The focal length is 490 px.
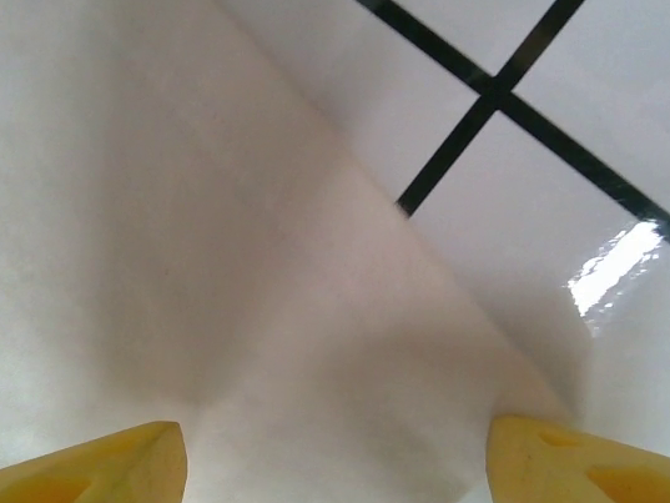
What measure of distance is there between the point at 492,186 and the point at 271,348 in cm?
5.4

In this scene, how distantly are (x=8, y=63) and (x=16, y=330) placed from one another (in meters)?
0.058

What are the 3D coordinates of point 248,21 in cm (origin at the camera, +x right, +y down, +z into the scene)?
(-1.6, -4.3, 9.3)

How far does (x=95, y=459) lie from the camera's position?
0.073 metres

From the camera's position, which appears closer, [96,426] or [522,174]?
[522,174]

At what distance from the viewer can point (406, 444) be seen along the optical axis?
10.1cm

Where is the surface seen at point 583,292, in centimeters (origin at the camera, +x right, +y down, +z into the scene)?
(4.6, 0.8, 9.2)

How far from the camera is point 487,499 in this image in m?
0.101

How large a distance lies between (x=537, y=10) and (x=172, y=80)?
0.223ft

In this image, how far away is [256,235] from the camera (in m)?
0.098

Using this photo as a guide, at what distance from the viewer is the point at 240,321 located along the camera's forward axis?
0.102 metres

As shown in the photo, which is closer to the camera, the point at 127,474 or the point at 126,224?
the point at 127,474

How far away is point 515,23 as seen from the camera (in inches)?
3.42

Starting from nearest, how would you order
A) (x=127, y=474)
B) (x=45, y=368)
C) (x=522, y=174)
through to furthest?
(x=127, y=474) → (x=522, y=174) → (x=45, y=368)

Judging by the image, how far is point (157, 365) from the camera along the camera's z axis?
106mm

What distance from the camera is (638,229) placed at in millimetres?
89

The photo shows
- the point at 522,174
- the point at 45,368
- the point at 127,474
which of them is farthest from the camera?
the point at 45,368

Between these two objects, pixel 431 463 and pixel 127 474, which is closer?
pixel 127 474

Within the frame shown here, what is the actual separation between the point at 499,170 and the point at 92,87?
81mm

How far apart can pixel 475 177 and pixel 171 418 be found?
0.269 feet

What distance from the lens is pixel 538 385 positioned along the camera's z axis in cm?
9.5

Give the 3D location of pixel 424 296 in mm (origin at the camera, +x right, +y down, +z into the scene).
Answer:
(17, 9, 96)
